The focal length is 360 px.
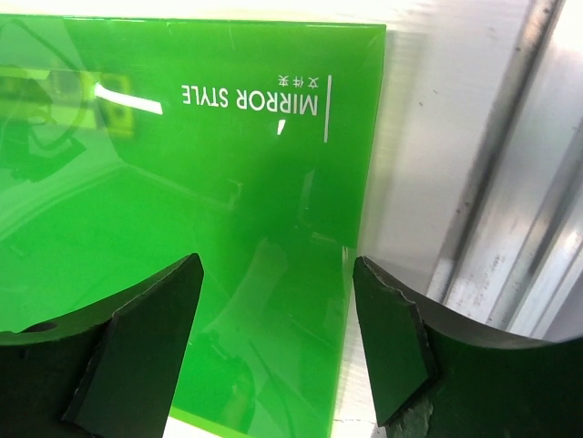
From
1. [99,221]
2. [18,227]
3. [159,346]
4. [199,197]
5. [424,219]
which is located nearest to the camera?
[159,346]

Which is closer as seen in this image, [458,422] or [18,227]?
[458,422]

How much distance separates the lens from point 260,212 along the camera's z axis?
0.152 m

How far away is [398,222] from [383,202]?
0.033 ft

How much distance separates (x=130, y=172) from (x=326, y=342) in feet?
0.404

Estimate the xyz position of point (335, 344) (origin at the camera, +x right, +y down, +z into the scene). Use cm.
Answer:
(2.1, 5.8, 17.4)

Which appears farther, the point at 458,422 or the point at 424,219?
the point at 424,219

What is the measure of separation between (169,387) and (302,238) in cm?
7.4

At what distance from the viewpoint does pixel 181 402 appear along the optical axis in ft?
0.779

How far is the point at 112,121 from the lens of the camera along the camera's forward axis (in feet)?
0.504

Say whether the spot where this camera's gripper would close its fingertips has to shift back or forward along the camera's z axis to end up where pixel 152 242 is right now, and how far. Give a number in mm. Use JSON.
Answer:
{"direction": "forward", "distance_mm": 28}

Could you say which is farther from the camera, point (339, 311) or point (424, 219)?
point (339, 311)

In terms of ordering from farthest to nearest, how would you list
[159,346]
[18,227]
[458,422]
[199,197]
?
[18,227]
[199,197]
[159,346]
[458,422]

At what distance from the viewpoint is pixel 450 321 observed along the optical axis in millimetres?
81

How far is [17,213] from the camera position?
0.651 ft

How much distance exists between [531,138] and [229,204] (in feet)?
0.376

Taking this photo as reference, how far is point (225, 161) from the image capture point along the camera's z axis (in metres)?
0.146

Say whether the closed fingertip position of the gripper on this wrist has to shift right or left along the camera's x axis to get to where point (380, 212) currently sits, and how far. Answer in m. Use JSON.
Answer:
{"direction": "right", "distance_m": 0.041}

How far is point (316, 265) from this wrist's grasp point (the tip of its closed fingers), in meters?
0.018

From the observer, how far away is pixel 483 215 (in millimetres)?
133

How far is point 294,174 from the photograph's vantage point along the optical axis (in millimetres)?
140

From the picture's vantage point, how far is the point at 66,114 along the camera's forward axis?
15.8 cm

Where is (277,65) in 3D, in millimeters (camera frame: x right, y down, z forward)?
(-5, -55, 124)

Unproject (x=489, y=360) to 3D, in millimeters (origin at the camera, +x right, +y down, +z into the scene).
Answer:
(28, 19, 50)

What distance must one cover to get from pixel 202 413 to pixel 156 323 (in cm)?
16.8

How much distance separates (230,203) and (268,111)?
0.043 meters

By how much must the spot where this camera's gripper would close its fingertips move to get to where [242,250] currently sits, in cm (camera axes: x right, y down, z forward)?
(-1.6, -0.5, 1.4)
